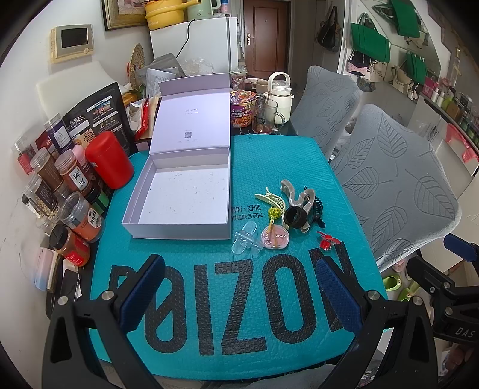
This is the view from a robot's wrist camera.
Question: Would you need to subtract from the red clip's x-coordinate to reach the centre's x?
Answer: yes

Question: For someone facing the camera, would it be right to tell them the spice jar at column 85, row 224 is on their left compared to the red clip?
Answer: no

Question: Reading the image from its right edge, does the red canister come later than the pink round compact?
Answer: yes

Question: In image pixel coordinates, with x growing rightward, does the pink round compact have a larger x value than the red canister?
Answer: yes

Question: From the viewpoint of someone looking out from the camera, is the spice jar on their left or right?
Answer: left

